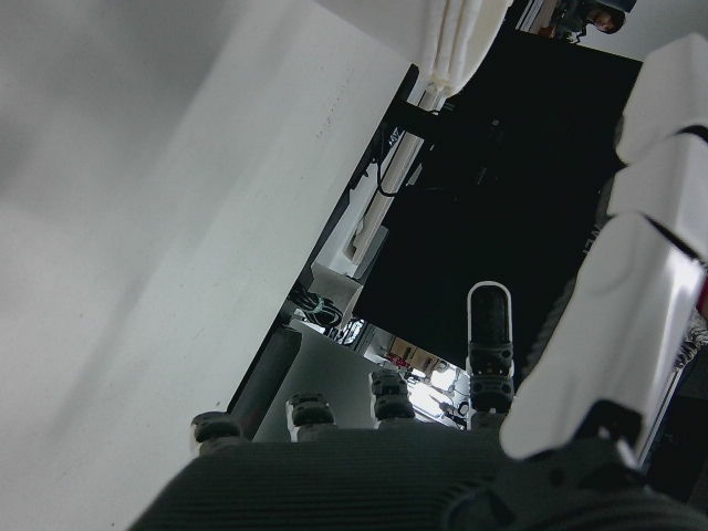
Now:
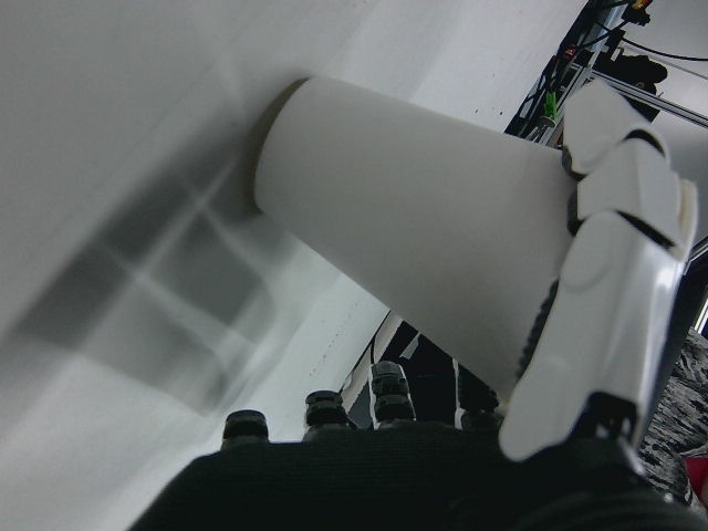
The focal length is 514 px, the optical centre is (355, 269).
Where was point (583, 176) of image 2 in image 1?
on the gripper
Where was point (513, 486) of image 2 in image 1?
on the gripper
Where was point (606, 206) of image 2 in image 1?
moved
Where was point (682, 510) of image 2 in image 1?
on the gripper
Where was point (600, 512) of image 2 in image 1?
on the gripper
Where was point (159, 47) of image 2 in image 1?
out of view
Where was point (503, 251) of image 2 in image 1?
out of view
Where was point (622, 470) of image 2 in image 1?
on the gripper
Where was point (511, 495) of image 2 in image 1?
on the gripper
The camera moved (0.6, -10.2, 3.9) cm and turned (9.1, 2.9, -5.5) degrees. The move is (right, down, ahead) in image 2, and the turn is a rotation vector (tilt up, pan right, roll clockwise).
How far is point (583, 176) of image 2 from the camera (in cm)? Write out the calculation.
Same point in image 1: it moves with the camera, so can't triangulate
Depth: about 9.4 cm
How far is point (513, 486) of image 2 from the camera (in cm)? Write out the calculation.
Same point in image 1: it moves with the camera, so can't triangulate
Depth: about 7.7 cm
